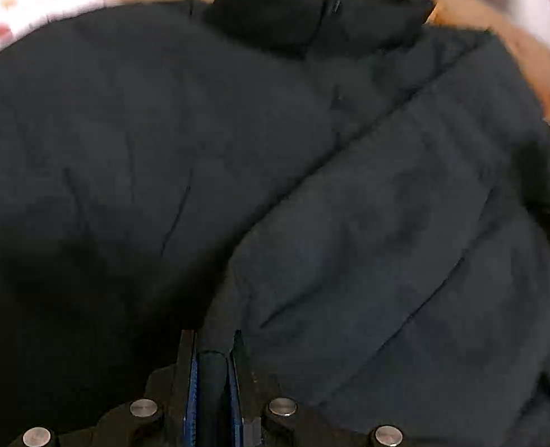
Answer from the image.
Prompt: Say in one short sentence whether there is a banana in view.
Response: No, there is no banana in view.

Prompt: Which is closest to the camera between the surface at (x=288, y=408) and the large dark puffy jacket at (x=103, y=176)?
Response: the surface at (x=288, y=408)

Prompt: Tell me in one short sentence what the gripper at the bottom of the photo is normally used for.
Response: It is used for grasping and holding objects.

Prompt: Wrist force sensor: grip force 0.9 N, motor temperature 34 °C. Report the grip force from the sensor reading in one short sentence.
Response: The grip force is 0.9 N.

Prompt: What's the camera depth reading for the surface at (x=122, y=90), in inches?
Response: 6 inches

Prompt: distance the large dark puffy jacket at (x=103, y=176) and the surface at (x=382, y=198)
[inches]
Response: 6 inches

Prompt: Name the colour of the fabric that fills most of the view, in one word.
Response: Black

Prompt: Is the surface at (x=382, y=198) less than 20 inches away from where the picture was taken? True or false?
Response: true

